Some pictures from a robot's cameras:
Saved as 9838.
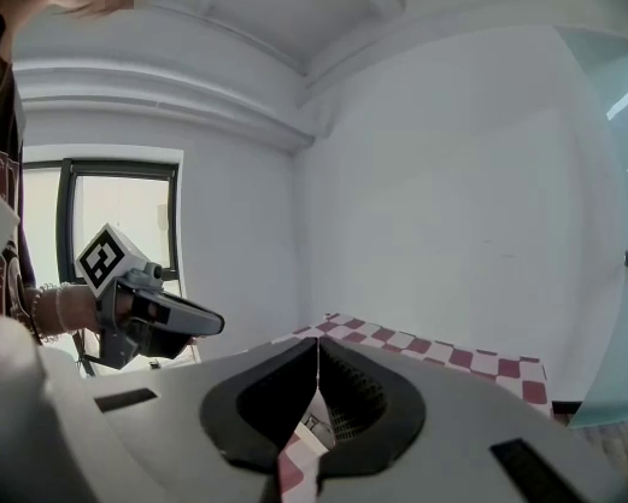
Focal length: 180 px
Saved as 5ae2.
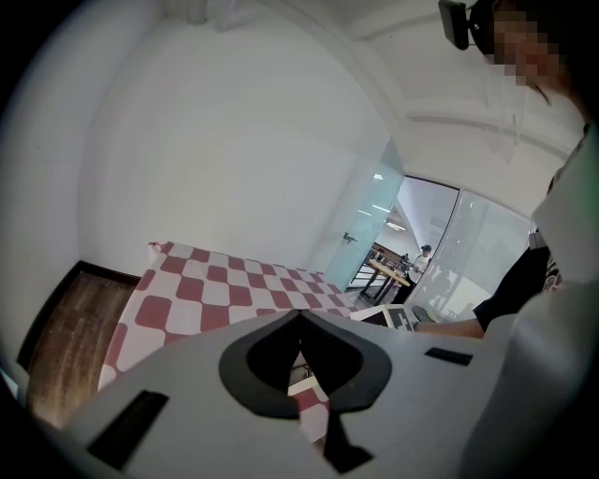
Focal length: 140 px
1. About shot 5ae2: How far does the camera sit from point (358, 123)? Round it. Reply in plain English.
Its depth is about 1.2 metres.
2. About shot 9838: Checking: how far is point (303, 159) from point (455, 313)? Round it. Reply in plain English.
approx 1.8 metres
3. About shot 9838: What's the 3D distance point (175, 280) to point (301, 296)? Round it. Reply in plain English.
It's about 1.2 metres.
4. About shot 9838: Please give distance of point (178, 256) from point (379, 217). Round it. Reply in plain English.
Just about 1.5 metres.
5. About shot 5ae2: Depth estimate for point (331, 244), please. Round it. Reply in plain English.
I'd say 1.7 metres.
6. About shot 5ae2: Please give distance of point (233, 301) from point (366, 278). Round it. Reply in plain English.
About 3.6 metres, straight-line.
